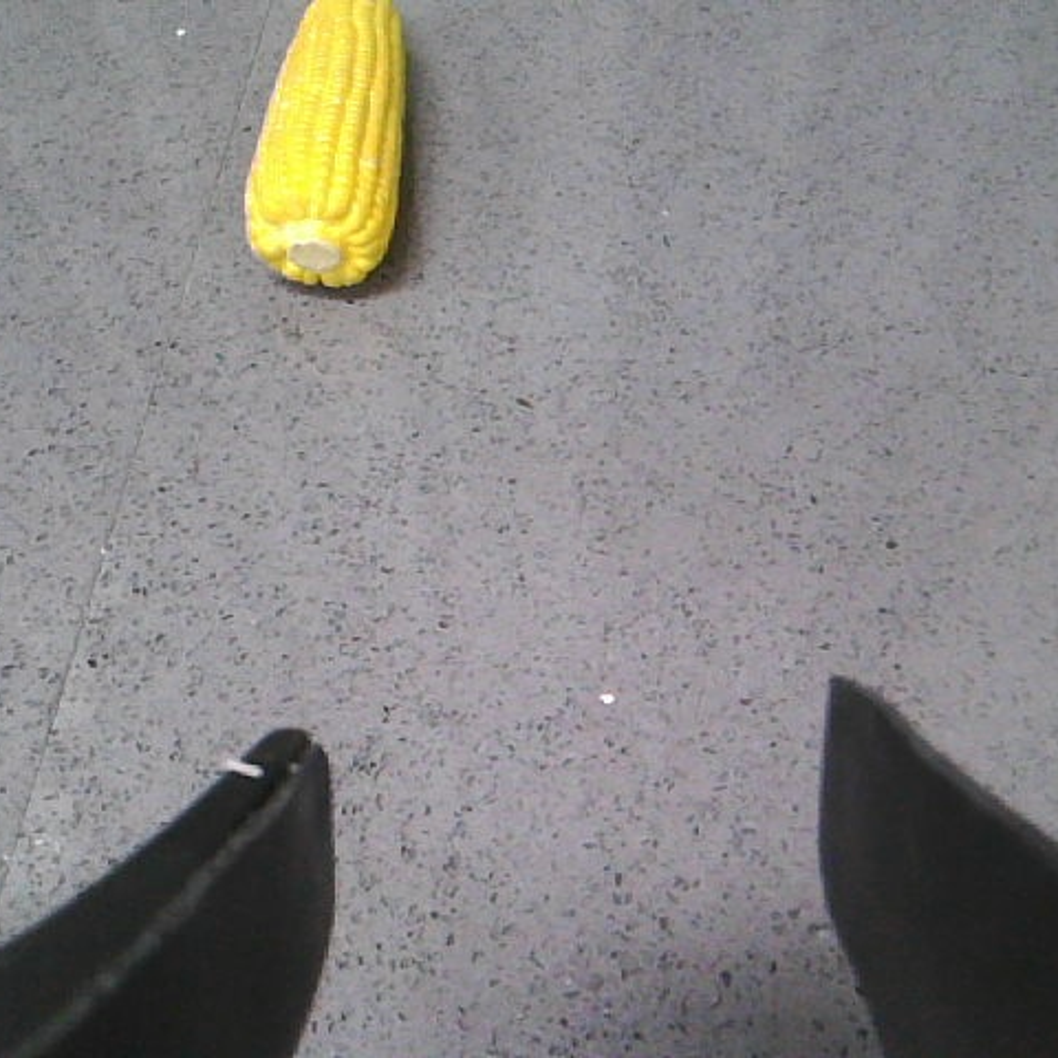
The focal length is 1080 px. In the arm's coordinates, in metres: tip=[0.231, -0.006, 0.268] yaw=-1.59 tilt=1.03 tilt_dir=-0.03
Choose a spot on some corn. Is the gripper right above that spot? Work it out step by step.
Corn: at (320, 188)
Going straight down, the gripper lands: below the picture
Gap right in the picture ≈ -0.083 m
Gap up in the picture ≈ 0.264 m
Picture right, in the arm's axes = (cos(yaw), sin(yaw)) = (cos(-1.59), sin(-1.59)) = (-0.019, -1.000)
Picture up, in the arm's axes = (-sin(yaw), cos(yaw)) = (1.000, -0.019)
Move = gap right × picture right + gap up × picture up = -0.083 × (-0.019, -1.000) + 0.264 × (1.000, -0.019) = (0.266, 0.078) m
Target = tip + move = (0.231, -0.006) + (0.266, 0.078) = (0.497, 0.072) m
Length of the move = √(0.266² + 0.078²) = 0.277 m
Lined up (within 0.02 m)? 0.277 ≥ 0.02, so no
